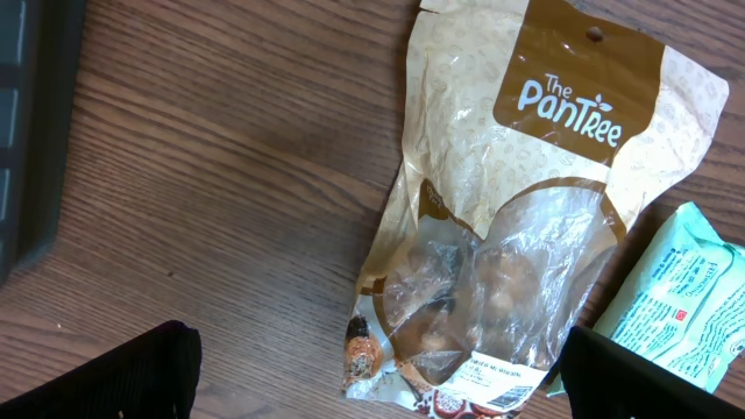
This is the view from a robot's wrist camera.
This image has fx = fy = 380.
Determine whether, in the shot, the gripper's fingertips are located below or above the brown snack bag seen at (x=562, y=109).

Below

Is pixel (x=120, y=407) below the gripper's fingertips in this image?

Yep

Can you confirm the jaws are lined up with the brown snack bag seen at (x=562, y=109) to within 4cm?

Nope

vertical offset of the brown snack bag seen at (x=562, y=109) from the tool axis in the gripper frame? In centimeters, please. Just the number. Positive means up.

4.1

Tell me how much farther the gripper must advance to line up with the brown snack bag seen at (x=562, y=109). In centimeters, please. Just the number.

9.0

